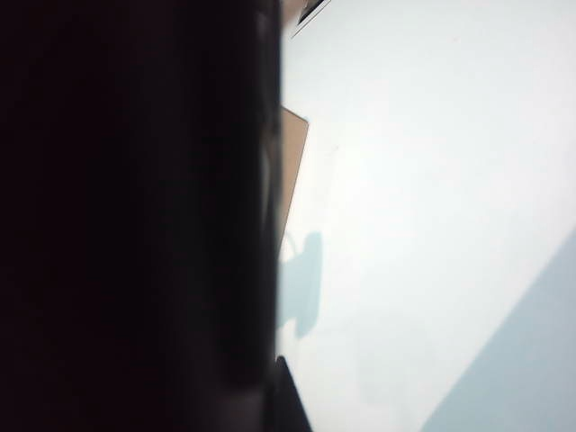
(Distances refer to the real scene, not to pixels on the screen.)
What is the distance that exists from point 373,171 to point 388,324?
121 millimetres

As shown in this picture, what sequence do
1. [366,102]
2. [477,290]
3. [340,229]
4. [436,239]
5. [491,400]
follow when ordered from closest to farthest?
[491,400]
[477,290]
[436,239]
[340,229]
[366,102]

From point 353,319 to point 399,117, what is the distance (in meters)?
0.15

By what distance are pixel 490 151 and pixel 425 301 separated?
0.289 ft

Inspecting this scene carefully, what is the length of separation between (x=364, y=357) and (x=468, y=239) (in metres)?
0.09

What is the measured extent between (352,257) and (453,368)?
0.11 m

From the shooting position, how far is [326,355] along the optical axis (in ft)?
0.88

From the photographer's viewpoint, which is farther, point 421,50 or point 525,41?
point 421,50

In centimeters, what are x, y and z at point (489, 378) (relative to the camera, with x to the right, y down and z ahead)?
(8.3, 6.9, 17.4)

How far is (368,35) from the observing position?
408 millimetres

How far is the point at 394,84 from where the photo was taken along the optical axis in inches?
13.02

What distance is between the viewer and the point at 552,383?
154mm

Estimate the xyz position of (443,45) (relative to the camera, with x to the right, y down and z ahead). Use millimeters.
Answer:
(108, -122, 297)

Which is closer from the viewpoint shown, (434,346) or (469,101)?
(434,346)

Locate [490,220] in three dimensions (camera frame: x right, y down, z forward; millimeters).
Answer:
(99, 3, 205)

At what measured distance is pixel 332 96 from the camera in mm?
424

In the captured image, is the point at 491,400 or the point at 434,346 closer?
the point at 491,400

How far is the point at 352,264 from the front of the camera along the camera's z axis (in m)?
0.28

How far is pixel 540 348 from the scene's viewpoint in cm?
16.2

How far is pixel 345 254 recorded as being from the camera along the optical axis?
11.64 inches

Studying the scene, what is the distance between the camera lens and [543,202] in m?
0.19

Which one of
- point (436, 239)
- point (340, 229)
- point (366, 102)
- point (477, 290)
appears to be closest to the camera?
point (477, 290)

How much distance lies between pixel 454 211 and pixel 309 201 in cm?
16.6
